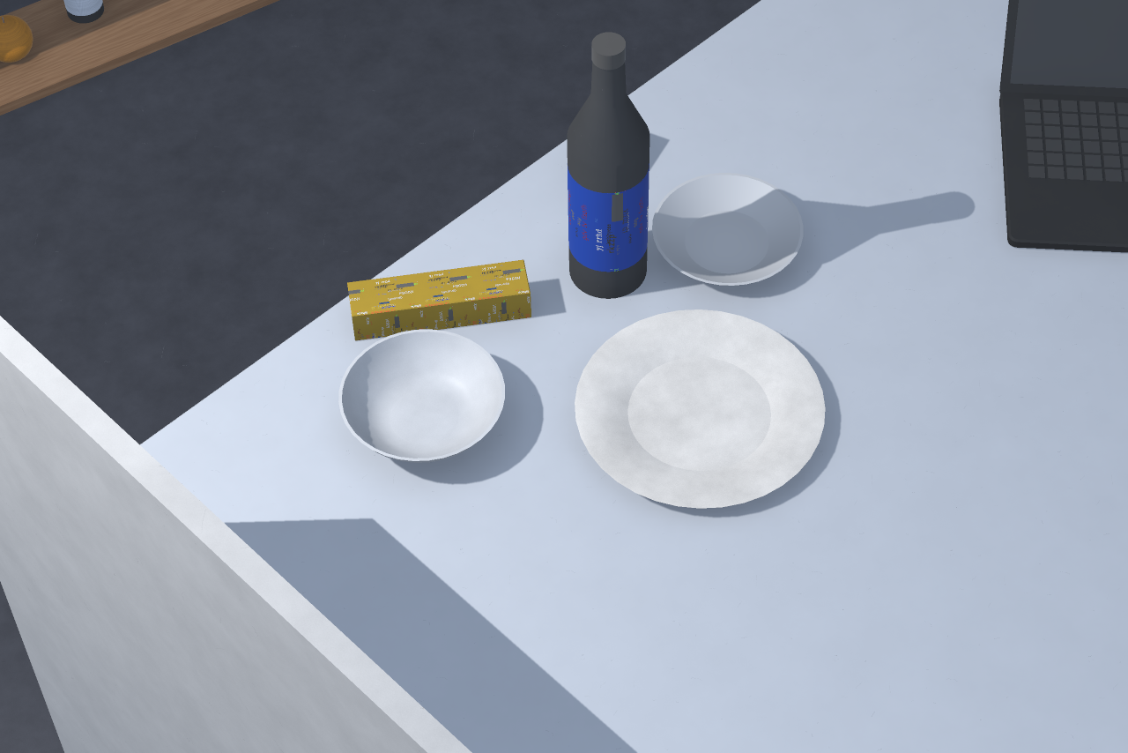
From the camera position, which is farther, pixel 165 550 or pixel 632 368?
pixel 632 368

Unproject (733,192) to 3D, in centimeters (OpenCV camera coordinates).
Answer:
(16.9, -18.3, 229.3)

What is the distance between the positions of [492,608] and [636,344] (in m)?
0.32

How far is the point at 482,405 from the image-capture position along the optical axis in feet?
7.00

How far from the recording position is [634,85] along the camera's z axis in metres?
3.35

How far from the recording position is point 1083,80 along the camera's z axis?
2.37m

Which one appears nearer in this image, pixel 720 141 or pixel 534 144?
pixel 720 141

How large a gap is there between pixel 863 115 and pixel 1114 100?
0.847 feet

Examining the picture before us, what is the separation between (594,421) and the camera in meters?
2.12

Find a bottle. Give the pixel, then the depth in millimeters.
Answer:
(608,181), 2097 millimeters

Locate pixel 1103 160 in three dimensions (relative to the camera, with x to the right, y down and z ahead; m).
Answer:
(0.543, -0.217, 2.316)

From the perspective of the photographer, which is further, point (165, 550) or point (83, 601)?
point (83, 601)

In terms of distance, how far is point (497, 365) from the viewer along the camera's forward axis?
2129 mm

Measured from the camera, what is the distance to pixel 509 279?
2195 mm

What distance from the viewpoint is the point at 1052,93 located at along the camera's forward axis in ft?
7.79

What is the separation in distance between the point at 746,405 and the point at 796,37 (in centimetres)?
50.1

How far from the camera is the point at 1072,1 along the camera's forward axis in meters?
2.33

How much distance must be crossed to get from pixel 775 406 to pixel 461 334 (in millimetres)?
310
